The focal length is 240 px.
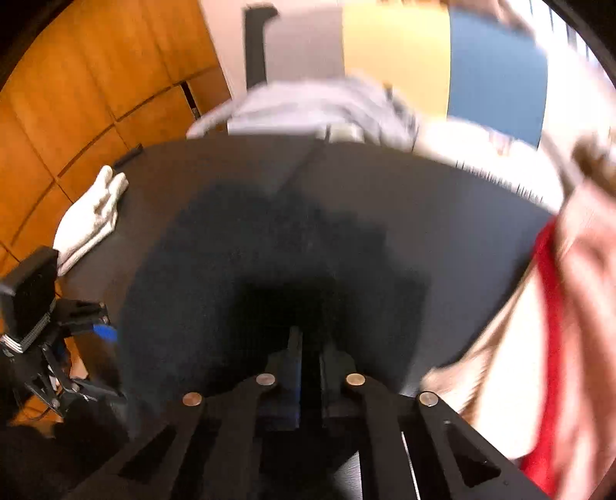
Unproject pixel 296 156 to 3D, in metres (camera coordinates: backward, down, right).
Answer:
(-0.379, -0.187, -0.020)

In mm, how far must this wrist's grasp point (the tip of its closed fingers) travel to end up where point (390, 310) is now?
103

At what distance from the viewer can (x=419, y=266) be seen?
0.22m

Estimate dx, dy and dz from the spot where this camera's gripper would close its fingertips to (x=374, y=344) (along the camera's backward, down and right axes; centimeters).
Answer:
(-5.6, 3.2, 5.5)

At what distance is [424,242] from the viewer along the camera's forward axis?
0.24 meters

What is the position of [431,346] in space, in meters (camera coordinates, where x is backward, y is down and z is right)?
(-0.175, 0.072, 0.108)

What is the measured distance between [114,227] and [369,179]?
0.52 meters

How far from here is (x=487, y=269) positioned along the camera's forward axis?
20.1 cm

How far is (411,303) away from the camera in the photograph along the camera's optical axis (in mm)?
201

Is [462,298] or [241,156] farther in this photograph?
[241,156]

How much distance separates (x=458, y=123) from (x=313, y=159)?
2.023ft

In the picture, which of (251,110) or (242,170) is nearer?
(242,170)

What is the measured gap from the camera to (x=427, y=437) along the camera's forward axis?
0.05 metres

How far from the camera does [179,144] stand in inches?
22.54

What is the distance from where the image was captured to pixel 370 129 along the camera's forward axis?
0.57 metres

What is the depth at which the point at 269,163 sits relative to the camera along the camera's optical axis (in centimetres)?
38.0

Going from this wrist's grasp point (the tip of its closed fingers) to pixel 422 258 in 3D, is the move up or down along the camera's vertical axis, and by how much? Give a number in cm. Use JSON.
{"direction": "up", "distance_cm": 4.2}

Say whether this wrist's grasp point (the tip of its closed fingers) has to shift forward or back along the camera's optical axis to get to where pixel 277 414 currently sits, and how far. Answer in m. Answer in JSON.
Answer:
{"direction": "back", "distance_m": 0.064}

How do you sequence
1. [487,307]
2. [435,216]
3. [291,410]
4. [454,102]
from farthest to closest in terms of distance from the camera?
[454,102] > [435,216] > [487,307] > [291,410]

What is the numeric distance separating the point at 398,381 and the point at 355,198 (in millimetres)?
222

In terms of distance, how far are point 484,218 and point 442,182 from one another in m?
0.08

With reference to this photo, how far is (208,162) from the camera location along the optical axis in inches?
17.19

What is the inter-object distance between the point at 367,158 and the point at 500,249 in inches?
9.61

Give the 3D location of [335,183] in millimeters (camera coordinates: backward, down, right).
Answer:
(-316, -113, 39)

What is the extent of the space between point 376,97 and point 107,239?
82.3 cm

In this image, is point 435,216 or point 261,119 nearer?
point 435,216

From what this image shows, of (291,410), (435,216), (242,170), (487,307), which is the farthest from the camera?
(242,170)
